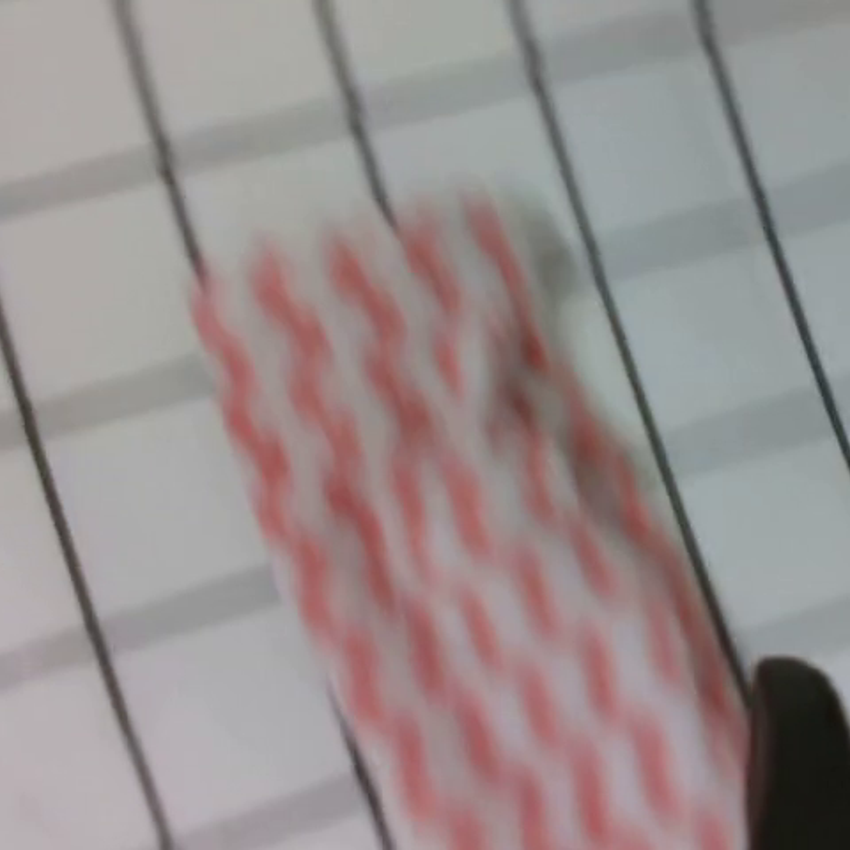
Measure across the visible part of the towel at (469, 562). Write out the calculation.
Real span ≈ 7.4 cm
Endpoints: (314, 642), (635, 477)
Span in the image = √((635 − 314)² + (642 − 477)²) = 361 px
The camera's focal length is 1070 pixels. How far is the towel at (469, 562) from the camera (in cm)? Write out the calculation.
Distance = focal length × real span ÷ span in the image = 1070 × 7.4 ÷ 361 = 21.9 cm
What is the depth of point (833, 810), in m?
0.087
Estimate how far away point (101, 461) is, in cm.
20.7
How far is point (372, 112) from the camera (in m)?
0.221
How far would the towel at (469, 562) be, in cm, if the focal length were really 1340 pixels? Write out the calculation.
Distance = focal length × real span ÷ span in the image = 1340 × 7.4 ÷ 361 = 27.5 cm
